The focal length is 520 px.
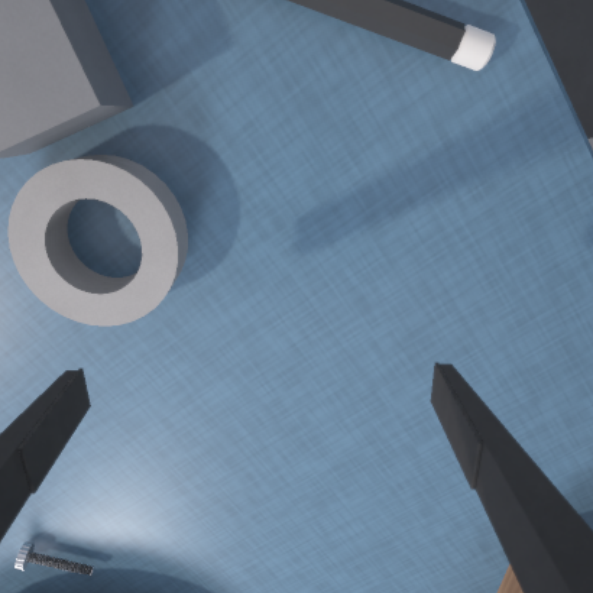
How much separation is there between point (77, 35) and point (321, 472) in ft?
0.599

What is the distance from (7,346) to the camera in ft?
0.660

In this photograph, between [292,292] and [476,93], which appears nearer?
[476,93]

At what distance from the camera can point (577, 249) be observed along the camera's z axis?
0.193 metres

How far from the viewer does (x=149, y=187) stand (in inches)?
6.52

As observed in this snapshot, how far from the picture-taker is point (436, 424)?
0.216 metres

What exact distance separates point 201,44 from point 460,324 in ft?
0.440

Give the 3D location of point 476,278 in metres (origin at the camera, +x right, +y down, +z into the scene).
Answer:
(0.067, -0.006, 0.196)

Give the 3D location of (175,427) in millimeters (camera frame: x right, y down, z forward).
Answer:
(-51, 56, 215)

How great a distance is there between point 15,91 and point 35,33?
0.052ft

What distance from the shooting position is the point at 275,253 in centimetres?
19.1

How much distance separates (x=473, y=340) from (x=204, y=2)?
0.150 metres

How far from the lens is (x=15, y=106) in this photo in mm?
142

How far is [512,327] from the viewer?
0.665ft

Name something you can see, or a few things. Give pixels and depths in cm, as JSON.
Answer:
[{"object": "bolt", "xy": [51, 560], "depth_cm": 23.0}]

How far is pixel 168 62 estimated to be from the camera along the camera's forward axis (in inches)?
6.70
